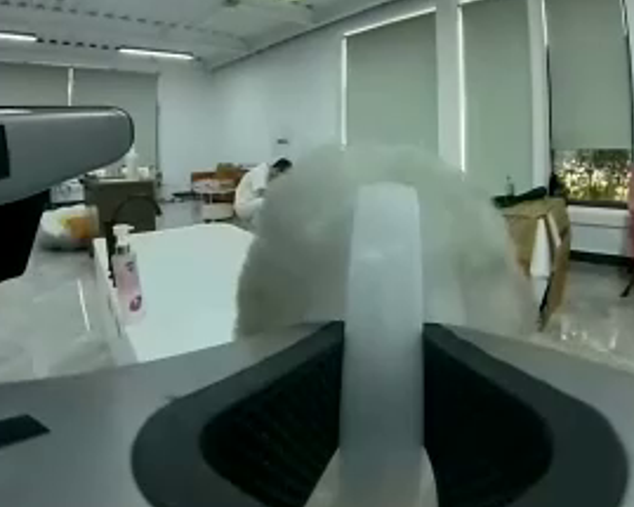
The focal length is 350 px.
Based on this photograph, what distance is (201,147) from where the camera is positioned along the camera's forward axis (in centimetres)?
675.4

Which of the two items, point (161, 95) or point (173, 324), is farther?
point (161, 95)

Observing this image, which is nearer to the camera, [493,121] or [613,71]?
[613,71]

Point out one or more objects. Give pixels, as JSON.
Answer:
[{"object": "handle", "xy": [385, 336]}]

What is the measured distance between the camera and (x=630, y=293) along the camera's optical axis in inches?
74.96

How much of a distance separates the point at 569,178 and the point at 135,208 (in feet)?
12.383

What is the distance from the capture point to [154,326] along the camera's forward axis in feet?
3.236

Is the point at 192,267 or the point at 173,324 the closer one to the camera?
the point at 173,324

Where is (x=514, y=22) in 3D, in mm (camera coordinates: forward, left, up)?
(2538, -1853, 2127)

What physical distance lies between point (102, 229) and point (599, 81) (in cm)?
433.0

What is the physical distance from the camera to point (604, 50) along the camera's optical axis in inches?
80.53

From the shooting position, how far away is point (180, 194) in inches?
244.88

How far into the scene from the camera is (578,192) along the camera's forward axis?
2.639 meters

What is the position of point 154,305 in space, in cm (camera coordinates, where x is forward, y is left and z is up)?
(111.8, 49.8, -17.2)

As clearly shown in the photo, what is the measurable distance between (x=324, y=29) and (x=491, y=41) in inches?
97.59

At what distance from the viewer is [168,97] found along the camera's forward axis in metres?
5.699

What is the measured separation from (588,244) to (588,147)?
86.1 cm

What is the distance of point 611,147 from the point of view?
2.290m
